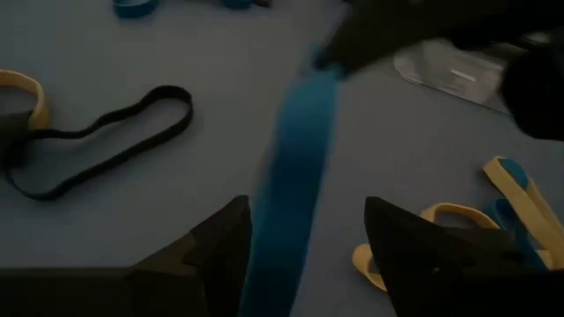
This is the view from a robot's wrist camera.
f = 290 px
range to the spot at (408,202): 26.5 cm
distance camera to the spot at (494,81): 42.2 cm
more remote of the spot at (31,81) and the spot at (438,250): the spot at (31,81)
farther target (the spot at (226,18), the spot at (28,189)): the spot at (226,18)
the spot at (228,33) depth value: 35.8 cm
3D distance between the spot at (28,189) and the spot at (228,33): 26.5 cm
